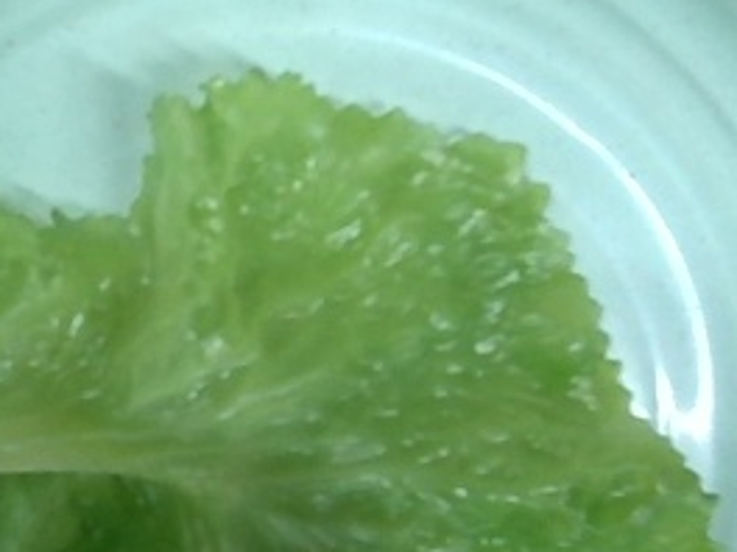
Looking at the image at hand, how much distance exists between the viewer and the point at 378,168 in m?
0.149

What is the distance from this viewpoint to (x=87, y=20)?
0.462 feet

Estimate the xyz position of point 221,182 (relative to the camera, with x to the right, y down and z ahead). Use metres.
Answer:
(-0.019, -0.012, 0.141)

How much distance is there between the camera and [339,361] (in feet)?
0.469

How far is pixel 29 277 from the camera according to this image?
0.131 m

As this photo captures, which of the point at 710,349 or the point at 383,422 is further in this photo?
the point at 710,349

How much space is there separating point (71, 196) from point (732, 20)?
9.3 centimetres

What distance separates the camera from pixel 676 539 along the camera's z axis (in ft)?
0.532

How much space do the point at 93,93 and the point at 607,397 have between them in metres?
0.085

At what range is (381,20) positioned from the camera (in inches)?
5.95

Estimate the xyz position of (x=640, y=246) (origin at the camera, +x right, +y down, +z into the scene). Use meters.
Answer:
(0.041, -0.004, 0.168)

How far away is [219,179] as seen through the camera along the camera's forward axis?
0.141 metres

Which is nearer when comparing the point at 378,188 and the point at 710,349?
the point at 378,188

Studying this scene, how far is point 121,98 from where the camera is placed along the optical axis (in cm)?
14.8

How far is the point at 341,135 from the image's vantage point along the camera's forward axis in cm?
14.8

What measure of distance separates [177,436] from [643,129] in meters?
0.080

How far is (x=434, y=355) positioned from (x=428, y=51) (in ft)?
0.140

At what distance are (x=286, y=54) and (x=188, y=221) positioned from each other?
1.15 inches

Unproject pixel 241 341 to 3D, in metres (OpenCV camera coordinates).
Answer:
(-0.016, 0.008, 0.137)

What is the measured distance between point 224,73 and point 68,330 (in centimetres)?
4.3
